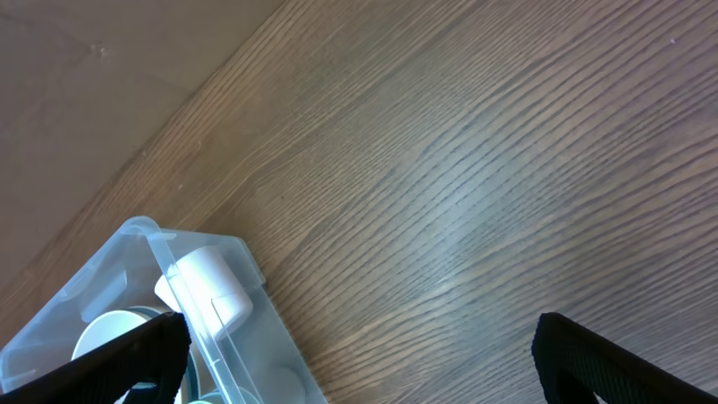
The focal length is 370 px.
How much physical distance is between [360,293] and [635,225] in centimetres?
25.4

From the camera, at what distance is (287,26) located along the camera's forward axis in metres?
0.444

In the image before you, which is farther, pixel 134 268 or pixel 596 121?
pixel 134 268

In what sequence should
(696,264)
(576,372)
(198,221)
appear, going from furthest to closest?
(198,221) > (696,264) > (576,372)

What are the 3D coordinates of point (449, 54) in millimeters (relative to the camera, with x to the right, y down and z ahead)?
(94, -147, 364)

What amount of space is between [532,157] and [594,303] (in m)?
0.134

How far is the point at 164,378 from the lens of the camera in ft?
0.279

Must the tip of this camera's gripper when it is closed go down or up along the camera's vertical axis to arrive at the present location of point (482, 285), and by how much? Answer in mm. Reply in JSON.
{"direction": "down", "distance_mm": 45}

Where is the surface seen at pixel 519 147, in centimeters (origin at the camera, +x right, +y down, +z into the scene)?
(15.1, -4.9, 33.4)

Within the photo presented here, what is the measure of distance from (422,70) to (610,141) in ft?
0.602

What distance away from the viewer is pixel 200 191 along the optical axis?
19.06 inches

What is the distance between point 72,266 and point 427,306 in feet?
1.884

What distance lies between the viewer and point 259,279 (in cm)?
43.3

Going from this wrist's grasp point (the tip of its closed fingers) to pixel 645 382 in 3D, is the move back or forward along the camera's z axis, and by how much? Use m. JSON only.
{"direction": "back", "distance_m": 0.036}

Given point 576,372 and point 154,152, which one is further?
point 154,152

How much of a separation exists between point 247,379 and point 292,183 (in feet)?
0.691

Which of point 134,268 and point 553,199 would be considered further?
point 134,268

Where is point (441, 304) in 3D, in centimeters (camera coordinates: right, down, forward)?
(8.3, 10.1, 35.3)

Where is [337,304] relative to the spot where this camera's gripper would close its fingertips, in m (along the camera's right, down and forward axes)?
(-0.020, 0.079, 0.302)

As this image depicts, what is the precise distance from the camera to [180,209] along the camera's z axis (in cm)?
49.7

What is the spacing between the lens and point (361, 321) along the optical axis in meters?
0.384

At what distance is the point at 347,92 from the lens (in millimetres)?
407

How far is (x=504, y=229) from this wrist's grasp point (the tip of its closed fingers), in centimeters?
27.6

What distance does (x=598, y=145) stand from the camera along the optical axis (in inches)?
12.16

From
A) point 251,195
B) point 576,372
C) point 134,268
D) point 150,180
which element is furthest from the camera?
point 150,180

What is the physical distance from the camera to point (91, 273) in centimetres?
36.2

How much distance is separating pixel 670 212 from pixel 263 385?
0.379 m
